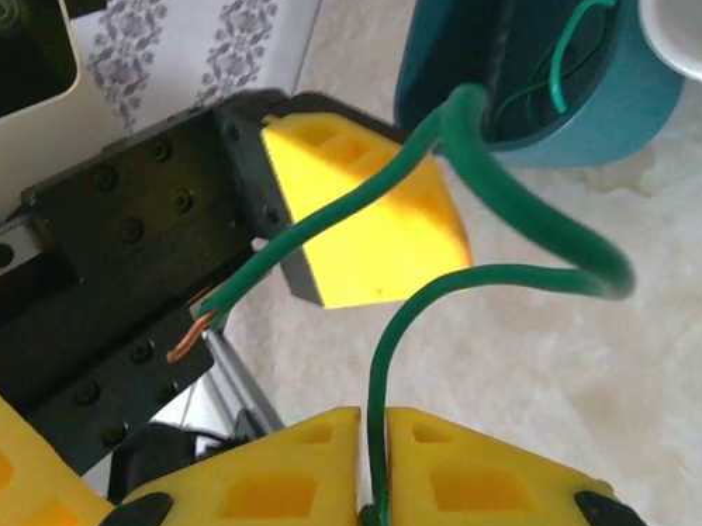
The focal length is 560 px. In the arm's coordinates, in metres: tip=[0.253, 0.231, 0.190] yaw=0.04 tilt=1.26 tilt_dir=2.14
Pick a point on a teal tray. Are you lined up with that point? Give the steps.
Teal tray: at (623, 121)
Spot straight below the gripper: right of the picture
Error right in the picture ≈ -0.013 m
Error up in the picture ≈ 0.138 m
Picture right, in the arm's axes = (cos(yaw), sin(yaw)) = (cos(0.04), sin(0.04)) = (0.999, 0.040)
Picture up, in the arm's axes = (-sin(yaw), cos(yaw)) = (-0.040, 0.999)
Move = error right × picture right + error up × picture up = -0.013 × (0.999, 0.040) + 0.138 × (-0.040, 0.999) = (-0.019, 0.137) m
Target = tip + move = (0.253, 0.231) + (-0.019, 0.137) = (0.234, 0.368) m
Length of the move = √((-0.019)² + 0.137²) = 0.138 m
Lined up (within 0.02 m)? 0.138 ≥ 0.02, so no
